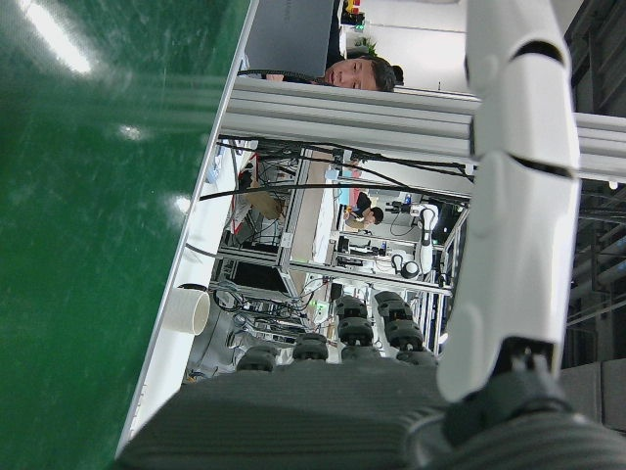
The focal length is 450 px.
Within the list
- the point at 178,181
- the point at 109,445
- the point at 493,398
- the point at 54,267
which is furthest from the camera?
the point at 178,181

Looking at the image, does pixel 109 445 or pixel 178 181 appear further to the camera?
pixel 178 181

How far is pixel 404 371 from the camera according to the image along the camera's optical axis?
9.6 centimetres

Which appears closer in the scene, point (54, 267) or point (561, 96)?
point (561, 96)

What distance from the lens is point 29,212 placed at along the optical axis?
0.484ft

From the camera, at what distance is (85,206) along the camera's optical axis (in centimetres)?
18.0

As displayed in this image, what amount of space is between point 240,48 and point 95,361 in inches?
10.41

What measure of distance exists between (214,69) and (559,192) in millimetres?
281

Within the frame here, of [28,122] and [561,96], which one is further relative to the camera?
[28,122]

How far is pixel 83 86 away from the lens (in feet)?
0.545

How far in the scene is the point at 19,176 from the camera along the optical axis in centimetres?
13.9

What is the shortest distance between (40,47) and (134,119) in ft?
0.228

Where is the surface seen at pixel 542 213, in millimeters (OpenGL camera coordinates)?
(35, 4, -71)

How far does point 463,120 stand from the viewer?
18.38 inches

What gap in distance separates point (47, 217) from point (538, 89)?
0.155m

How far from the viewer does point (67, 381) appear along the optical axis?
0.188 m

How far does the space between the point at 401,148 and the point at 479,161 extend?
1.338ft

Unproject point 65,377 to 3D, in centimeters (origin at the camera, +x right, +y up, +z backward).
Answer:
(-10.3, -5.7, -18.6)

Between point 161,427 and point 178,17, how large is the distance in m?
0.222

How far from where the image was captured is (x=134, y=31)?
0.197 m

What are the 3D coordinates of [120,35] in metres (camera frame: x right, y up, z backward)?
(-0.080, 0.083, -0.186)

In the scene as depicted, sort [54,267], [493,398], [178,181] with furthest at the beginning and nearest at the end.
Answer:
[178,181]
[54,267]
[493,398]

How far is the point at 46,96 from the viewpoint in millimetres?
146
